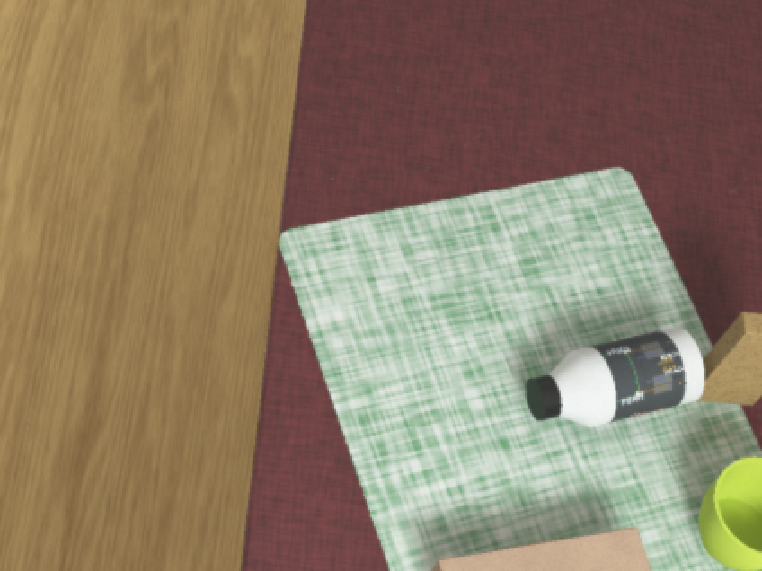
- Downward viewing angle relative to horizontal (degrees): 59
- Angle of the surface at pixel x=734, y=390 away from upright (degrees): 0
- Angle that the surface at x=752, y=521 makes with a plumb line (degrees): 89
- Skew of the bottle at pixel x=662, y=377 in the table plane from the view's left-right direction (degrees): 18
